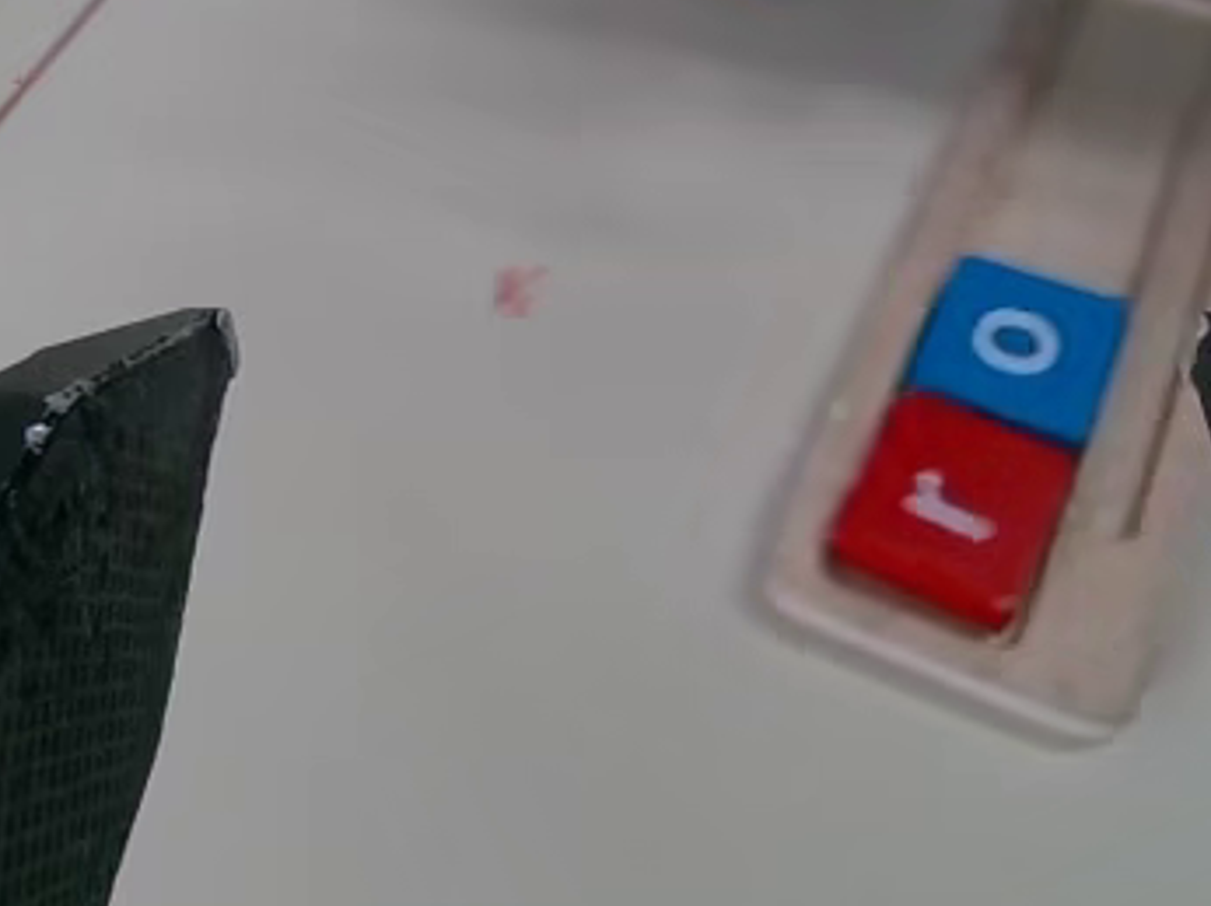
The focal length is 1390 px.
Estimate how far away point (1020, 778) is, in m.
0.20
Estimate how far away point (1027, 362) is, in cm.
22.9
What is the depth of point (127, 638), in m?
0.08
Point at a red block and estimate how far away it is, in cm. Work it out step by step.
Location: (950, 515)
Endpoints: (865, 472), (1049, 550)
Apparent size = √((1049 − 865)² + (550 − 472)²) = 200 px
Real size ≈ 3.0 cm
Depth = focal length × real size ÷ apparent size = 1390 × 3.0 ÷ 200 = 20.9 cm
